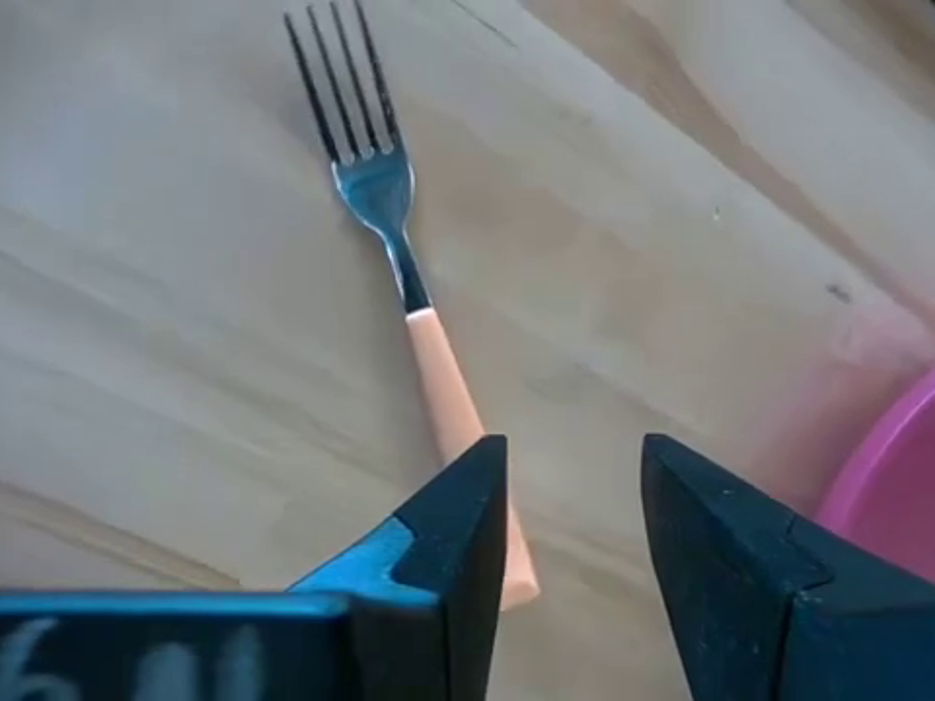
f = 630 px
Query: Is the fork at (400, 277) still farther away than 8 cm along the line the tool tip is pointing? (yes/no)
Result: yes
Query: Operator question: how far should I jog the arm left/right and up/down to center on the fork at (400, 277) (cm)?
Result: left by 5.1 cm, up by 0.9 cm
